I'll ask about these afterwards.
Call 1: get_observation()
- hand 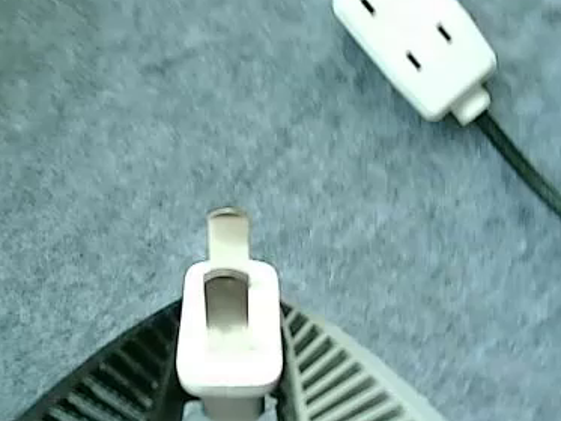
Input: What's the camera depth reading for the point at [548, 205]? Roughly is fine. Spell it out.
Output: two hundred thirty millimetres
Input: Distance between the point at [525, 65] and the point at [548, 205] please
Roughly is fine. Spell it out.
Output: forty-seven millimetres
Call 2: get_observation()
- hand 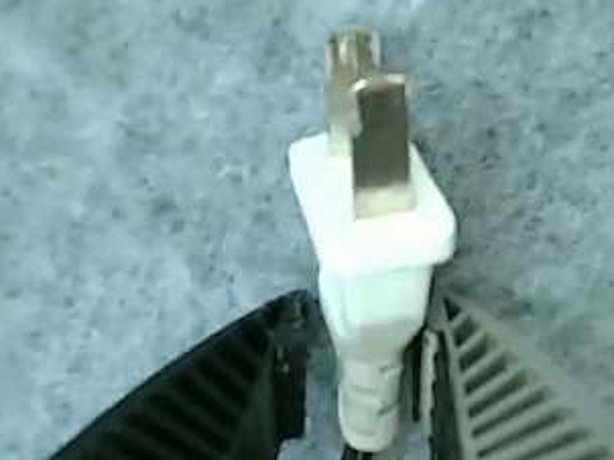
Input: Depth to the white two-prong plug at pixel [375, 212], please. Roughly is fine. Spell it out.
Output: one hundred millimetres
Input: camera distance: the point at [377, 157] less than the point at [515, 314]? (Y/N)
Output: Y
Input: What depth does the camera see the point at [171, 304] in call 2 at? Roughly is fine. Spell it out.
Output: one hundred seventeen millimetres
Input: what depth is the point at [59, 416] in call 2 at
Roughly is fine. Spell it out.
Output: one hundred twenty-three millimetres
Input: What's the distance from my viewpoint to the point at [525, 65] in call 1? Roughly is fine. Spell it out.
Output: two hundred twenty-six millimetres
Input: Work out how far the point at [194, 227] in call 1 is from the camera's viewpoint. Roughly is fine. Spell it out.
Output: two hundred fifty-two millimetres
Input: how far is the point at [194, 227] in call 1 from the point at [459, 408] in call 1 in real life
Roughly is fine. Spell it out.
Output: one hundred fifteen millimetres
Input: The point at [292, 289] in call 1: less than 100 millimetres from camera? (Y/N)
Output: N
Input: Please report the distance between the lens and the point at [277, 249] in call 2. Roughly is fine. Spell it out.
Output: one hundred fifteen millimetres
